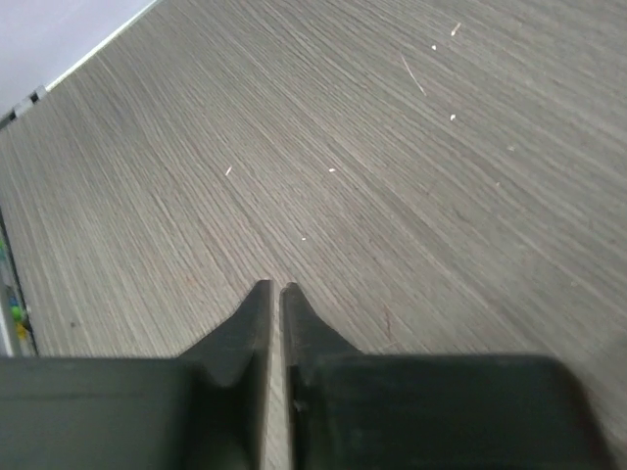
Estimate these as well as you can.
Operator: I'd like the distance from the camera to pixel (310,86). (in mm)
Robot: About 284 millimeters.
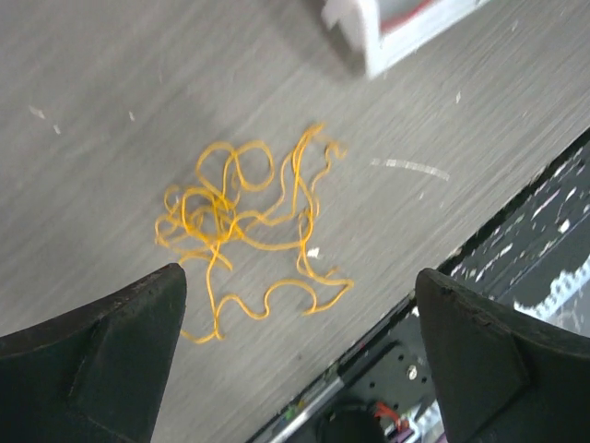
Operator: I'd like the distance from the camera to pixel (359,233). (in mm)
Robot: About 368 millimeters.
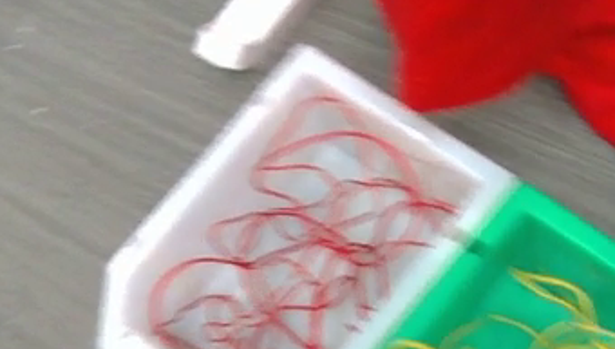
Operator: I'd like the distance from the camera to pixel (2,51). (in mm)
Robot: About 521 millimeters.
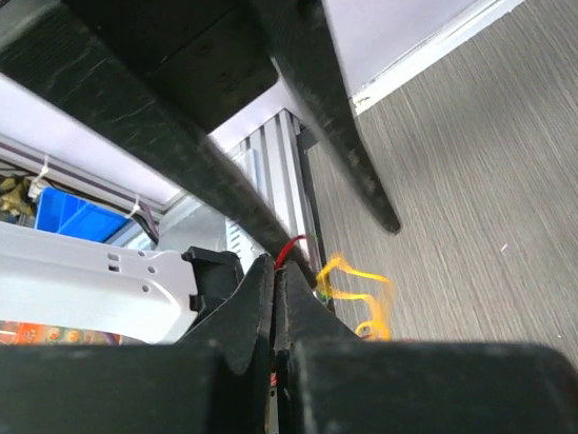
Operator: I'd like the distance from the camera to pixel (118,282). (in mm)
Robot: About 323 millimeters.
